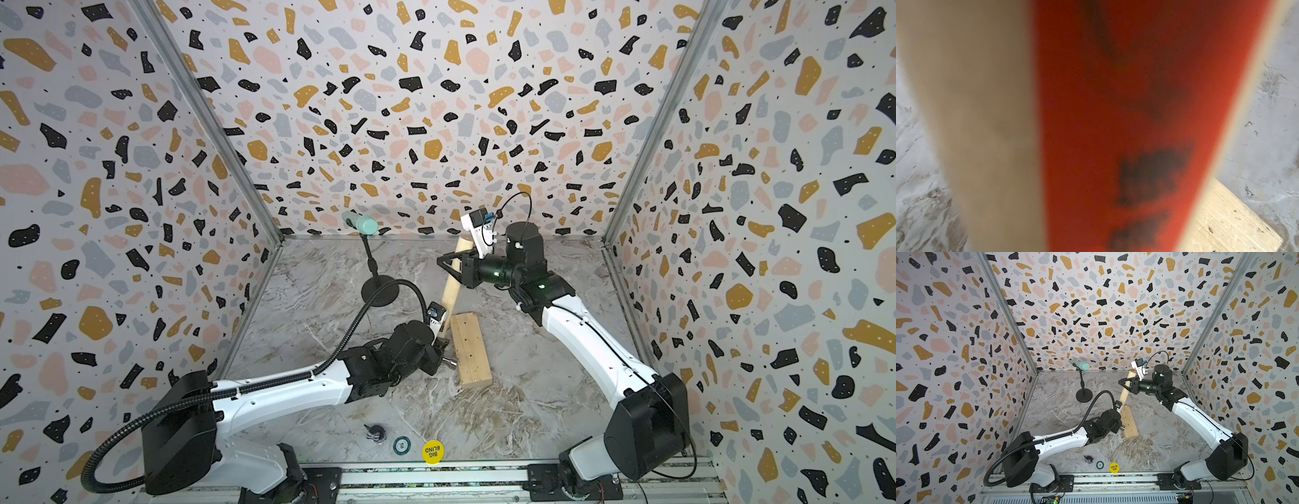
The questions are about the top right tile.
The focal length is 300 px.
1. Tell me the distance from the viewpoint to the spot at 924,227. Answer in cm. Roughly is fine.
23cm or so.
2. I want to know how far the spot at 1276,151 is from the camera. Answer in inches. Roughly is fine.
Estimated at 11in.
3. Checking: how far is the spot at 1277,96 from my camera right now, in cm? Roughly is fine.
Roughly 30cm.
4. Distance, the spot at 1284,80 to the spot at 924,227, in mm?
Close to 345mm.
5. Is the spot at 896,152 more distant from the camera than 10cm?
Yes.
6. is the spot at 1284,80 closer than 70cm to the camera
Yes.
